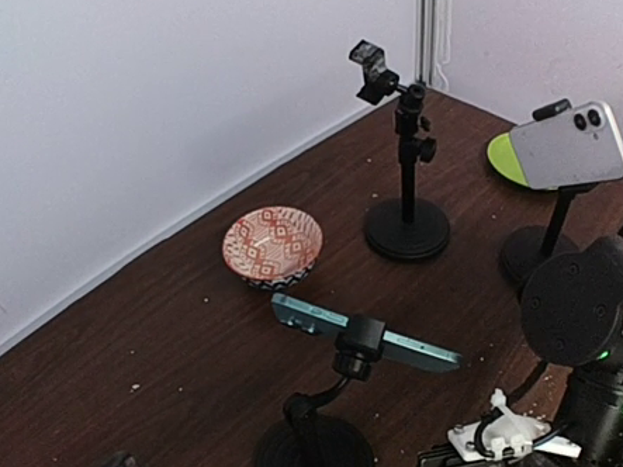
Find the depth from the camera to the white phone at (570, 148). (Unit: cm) 38.8 cm
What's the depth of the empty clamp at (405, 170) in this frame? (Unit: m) 0.540 m
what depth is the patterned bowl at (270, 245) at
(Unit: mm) 601 mm
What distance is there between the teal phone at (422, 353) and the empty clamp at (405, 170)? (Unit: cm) 27.4 cm
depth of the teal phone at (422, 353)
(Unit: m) 0.318 m
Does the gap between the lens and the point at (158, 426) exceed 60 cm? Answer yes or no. no
